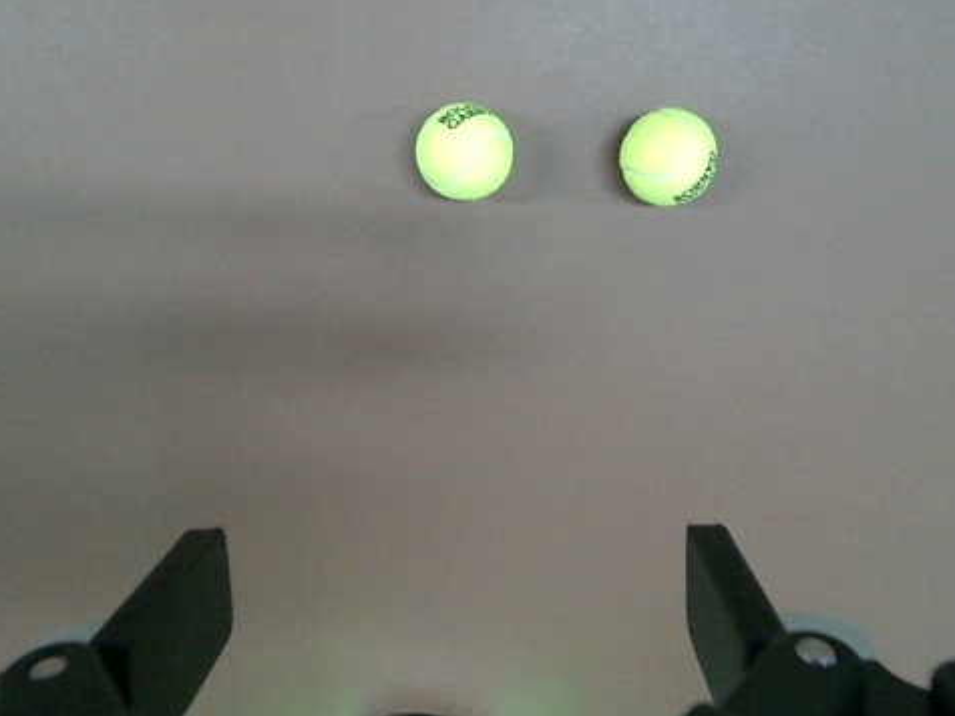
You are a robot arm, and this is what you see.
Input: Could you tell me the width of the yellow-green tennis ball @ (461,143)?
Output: About 6.5 centimetres, judging by the image.
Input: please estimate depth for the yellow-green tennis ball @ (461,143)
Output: It's roughly 51.7 centimetres from the lens.
